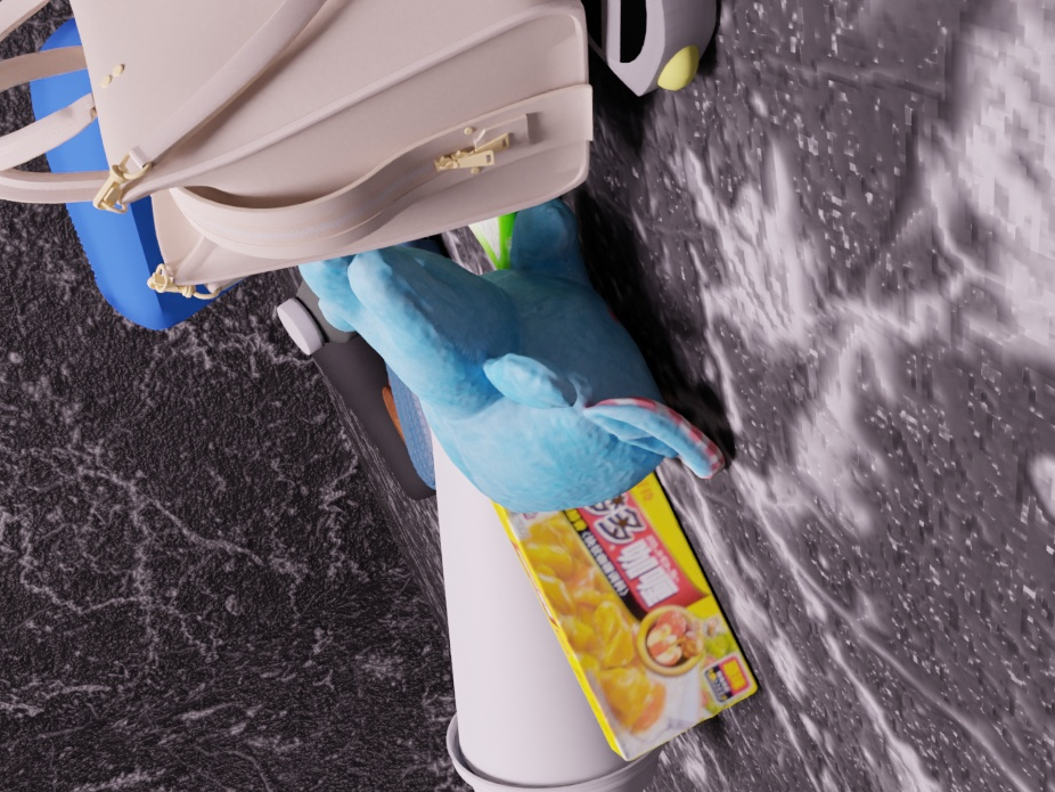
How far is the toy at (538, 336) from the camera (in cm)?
42.6
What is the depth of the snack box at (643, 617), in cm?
50.8
